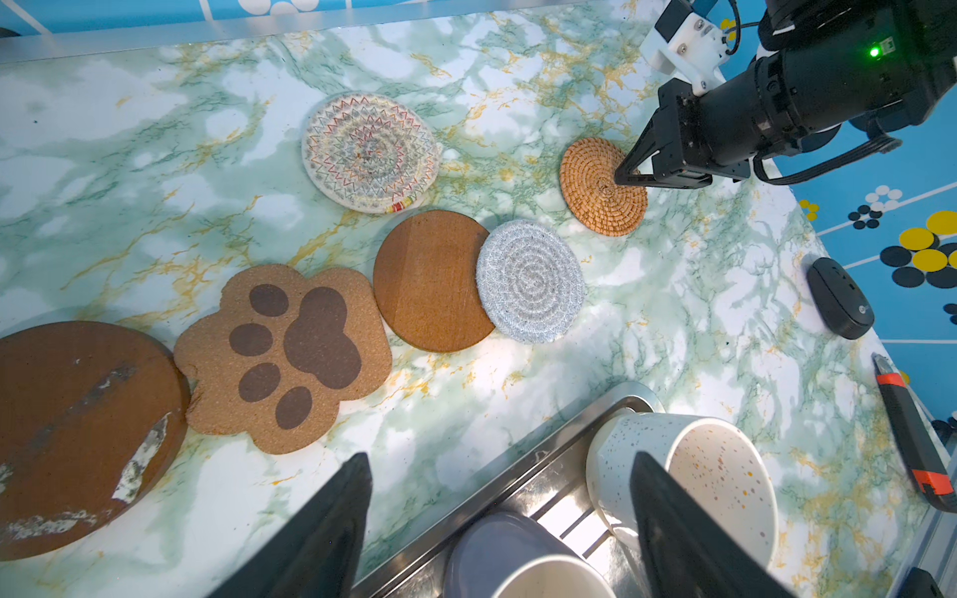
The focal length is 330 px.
Query: In which lateral direction, left or right, does the rattan round located at <596, 200> sit relative to the gripper? Answer in JSON.
Result: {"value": "right"}
Query: Relative to the gripper, how far over to the left or right is the cream crocheted round located at <370, 150>, in millimetres? Answer in JSON. Use signs: + is right.
Result: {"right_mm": -104}
Query: For the paw-print coaster located at <290, 357>, what's the left/right correction for the gripper, in millimetres? Answer in JSON. Count right as positive.
Result: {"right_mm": -137}
Query: how far do I still have to push forward to be even with the grey-blue round located at <532, 280>
Give it in millimetres. Answer in JSON.
Result: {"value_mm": 198}
Query: Estimate the left/right move needed to align the gripper with the grey-blue round located at <532, 280>. Give it in millimetres. Answer in JSON. Positive means right.
Result: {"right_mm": 33}
Query: What forward distance along the gripper's pointing direction separates the fingertips from the cream crocheted round located at <370, 150>, in millimetres? Answer in JSON.
Result: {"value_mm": 235}
